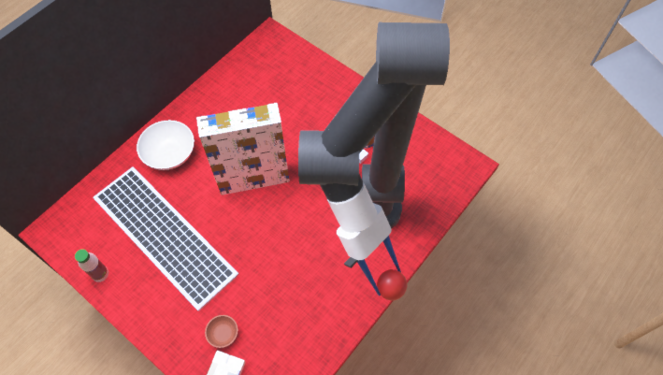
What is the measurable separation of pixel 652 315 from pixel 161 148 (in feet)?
5.661

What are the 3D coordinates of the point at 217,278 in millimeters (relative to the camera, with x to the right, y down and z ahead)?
(-281, 223, 1496)

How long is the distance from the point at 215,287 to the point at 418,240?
1.714 ft

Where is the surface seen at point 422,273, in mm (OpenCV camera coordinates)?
(325, 307, 2168)

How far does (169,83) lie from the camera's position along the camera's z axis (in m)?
1.700

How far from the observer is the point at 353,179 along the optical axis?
986mm

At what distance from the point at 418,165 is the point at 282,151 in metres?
0.397

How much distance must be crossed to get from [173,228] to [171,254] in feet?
0.234

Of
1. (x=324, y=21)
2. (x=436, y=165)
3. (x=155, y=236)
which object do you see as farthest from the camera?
(x=324, y=21)

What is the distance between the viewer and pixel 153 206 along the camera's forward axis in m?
1.584

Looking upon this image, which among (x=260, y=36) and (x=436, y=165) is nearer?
(x=436, y=165)

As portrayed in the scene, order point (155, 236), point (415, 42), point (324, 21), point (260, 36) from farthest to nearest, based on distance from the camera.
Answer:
point (324, 21) > point (260, 36) > point (155, 236) > point (415, 42)

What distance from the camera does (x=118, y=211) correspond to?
1.577 metres

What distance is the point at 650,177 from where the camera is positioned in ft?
7.685

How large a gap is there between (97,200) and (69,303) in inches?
28.06

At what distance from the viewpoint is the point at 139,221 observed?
1.568 metres

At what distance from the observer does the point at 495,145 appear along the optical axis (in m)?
2.413

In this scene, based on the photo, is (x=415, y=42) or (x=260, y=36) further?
(x=260, y=36)

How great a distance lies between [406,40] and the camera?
33.10 inches

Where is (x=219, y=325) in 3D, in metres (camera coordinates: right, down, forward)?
(-0.268, 0.330, 1.451)

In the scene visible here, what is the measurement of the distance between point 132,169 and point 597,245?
1.639 m

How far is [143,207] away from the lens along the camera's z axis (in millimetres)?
1585
